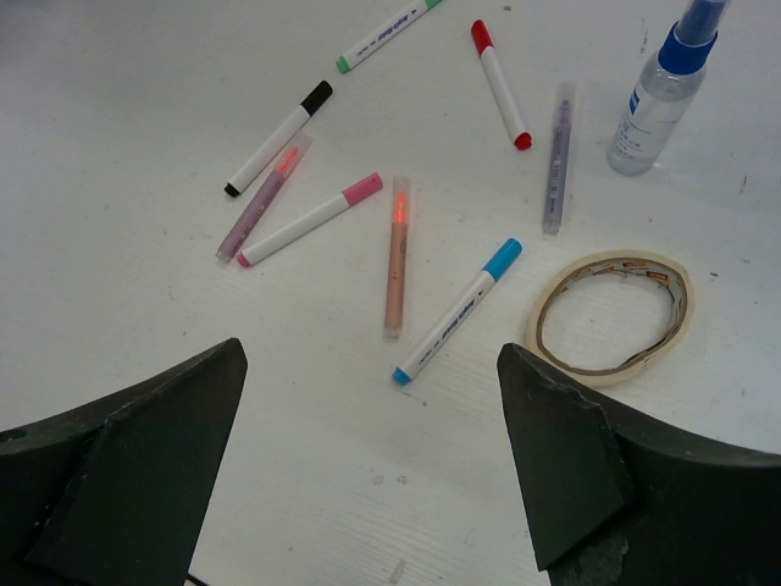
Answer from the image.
Prompt: Distance the end effector must still advance to draw even with the blue marker @ (x=457, y=314) (m)?
Response: 0.109 metres

Prompt: How much reach is still needed along the approach axis to get level with the blue cap @ (x=510, y=250) (m)?
Response: 0.146 metres

Prompt: Lateral offset direction of the blue marker @ (x=457, y=314) relative to the TCP: left or right?
Response: right

Prompt: Check: the blue cap @ (x=510, y=250) lies to the left of the end effector? Write 1 for yes and 0 for no.
Response: 0

